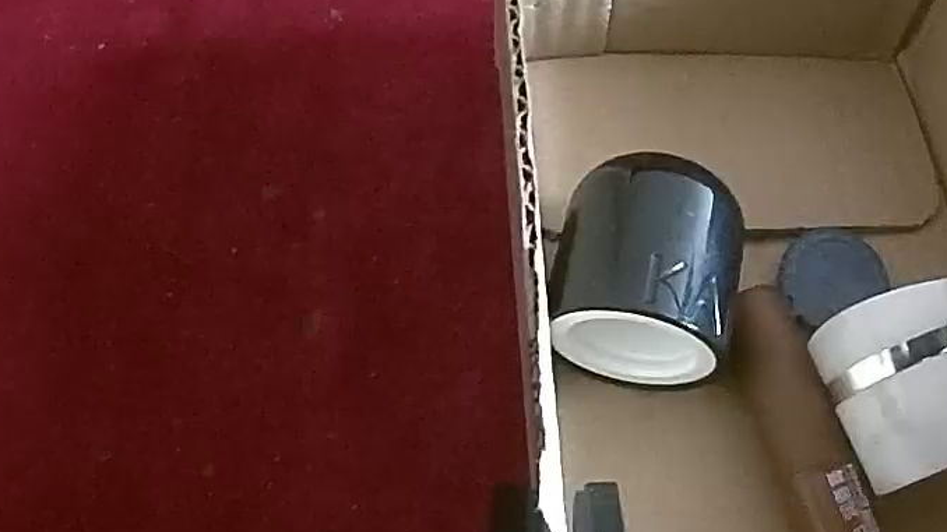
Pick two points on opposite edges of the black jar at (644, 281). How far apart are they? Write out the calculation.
True size ≈ 4.7 cm
Edge pixels: (629, 386), (664, 155)
Size in the image = √((664 − 629)² + (386 − 155)²) = 234 px
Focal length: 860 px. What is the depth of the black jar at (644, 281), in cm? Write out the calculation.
Depth = focal length × true size / size in the image = 860 × 4.7 / 234 = 17.3 cm
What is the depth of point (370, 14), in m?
0.229
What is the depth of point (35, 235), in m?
0.195
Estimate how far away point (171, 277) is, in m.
0.191
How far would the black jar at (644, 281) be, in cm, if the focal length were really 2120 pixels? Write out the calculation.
Depth = focal length × true size / size in the image = 2120 × 4.7 / 234 = 42.6 cm
